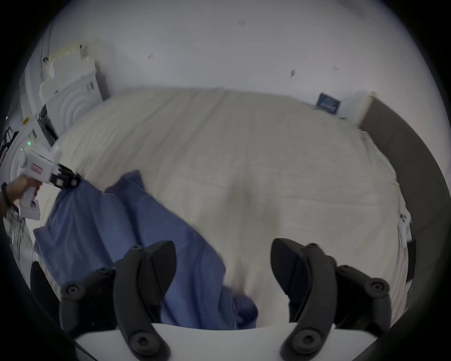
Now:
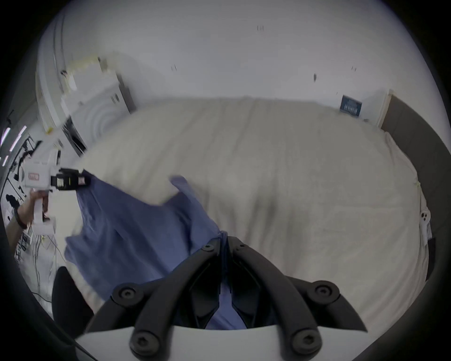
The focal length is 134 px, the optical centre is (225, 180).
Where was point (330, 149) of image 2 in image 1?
[300, 142]
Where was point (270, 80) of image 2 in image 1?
[246, 73]
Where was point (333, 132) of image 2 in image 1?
[305, 126]
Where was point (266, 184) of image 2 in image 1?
[222, 175]
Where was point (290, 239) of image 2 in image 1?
[247, 236]
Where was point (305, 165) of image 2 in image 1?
[271, 155]
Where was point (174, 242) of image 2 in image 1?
[119, 236]
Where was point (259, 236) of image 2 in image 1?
[210, 232]
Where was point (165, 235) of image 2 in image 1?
[111, 227]
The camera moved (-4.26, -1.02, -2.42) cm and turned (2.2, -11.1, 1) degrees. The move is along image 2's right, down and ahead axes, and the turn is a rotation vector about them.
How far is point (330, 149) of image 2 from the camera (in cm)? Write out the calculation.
Same point in image 1: (300, 142)
Lens distortion: too large to triangulate
Estimated depth ≈ 32.9 cm
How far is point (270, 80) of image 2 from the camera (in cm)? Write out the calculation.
Same point in image 1: (246, 73)
Lens distortion: too large to triangulate
Estimated depth ≈ 66.6 cm
